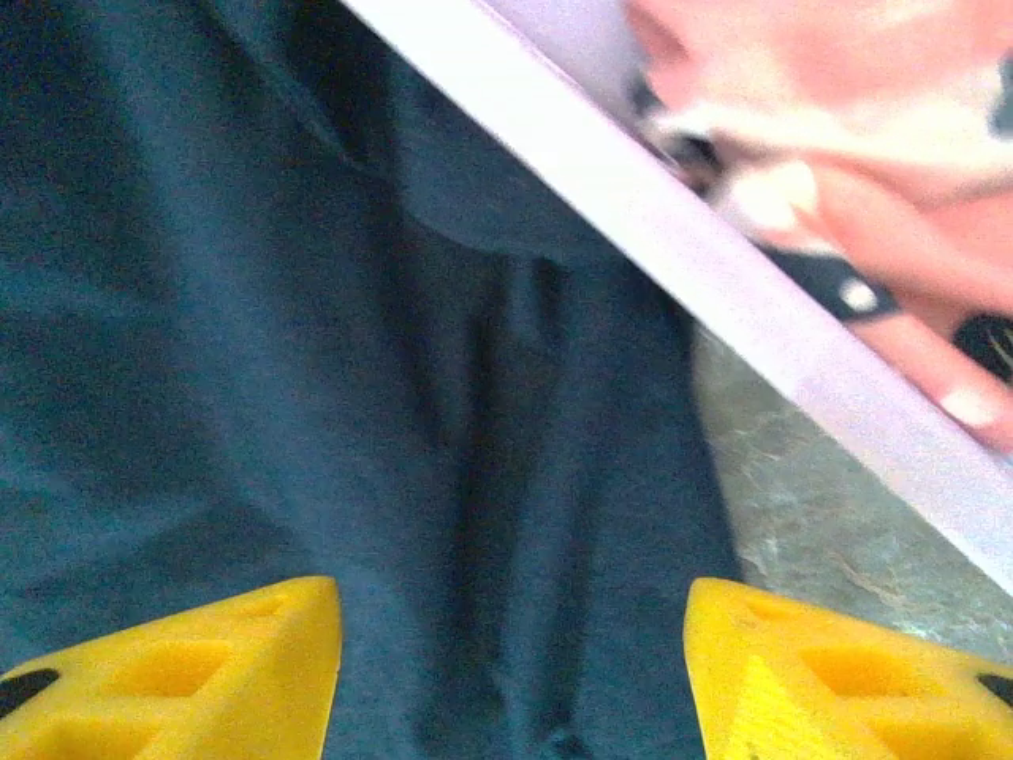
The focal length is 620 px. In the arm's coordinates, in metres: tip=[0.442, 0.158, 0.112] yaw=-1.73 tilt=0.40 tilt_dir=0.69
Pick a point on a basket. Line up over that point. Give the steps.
Basket: at (760, 333)
Spot straight below the gripper: (607, 439)
Offset right in the image ≈ 0.033 m
Offset up in the image ≈ 0.042 m
Image right, in the arm's axes = (cos(yaw), sin(yaw)) = (cos(-1.73), sin(-1.73)) = (-0.159, -0.987)
Image up, in the arm's axes = (-sin(yaw), cos(yaw)) = (0.987, -0.159)
Move = offset right * image right + offset up * image up = 0.033 * (-0.159, -0.987) + 0.042 * (0.987, -0.159) = (0.036, -0.039) m
Goal = tip + move = (0.442, 0.158) + (0.036, -0.039) = (0.478, 0.119) m
Distance to move = sqrt(0.036^2 + (-0.039)^2) = 0.053 m
Lined up before moving (within 0.02 m)? 0.053 >= 0.02, so no
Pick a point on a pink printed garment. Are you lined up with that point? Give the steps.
Pink printed garment: at (839, 111)
Spot straight below the gripper: (607, 439)
Offset right in the image ≈ 0.044 m
Offset up in the image ≈ 0.075 m
Image right, in the arm's axes = (cos(yaw), sin(yaw)) = (cos(-1.73), sin(-1.73)) = (-0.159, -0.987)
Image up, in the arm's axes = (-sin(yaw), cos(yaw)) = (0.987, -0.159)
Move = offset right * image right + offset up * image up = 0.044 * (-0.159, -0.987) + 0.075 * (0.987, -0.159) = (0.067, -0.055) m
Goal = tip + move = (0.442, 0.158) + (0.067, -0.055) = (0.509, 0.103) m
Distance to move = sqrt(0.067^2 + (-0.055)^2) = 0.087 m
Lined up (within 0.02 m)? 0.087 >= 0.02, so no
